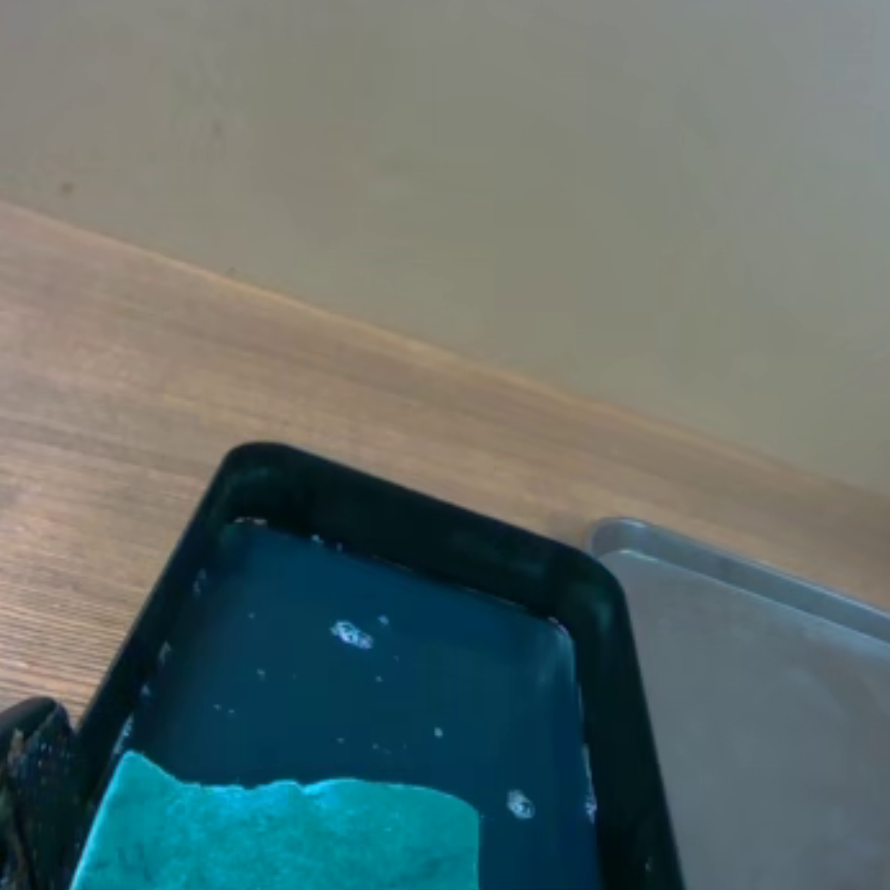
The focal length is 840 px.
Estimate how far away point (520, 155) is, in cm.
56.2
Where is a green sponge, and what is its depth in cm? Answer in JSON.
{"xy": [343, 842], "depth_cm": 23.3}
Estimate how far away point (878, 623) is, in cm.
52.3
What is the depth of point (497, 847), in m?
0.289
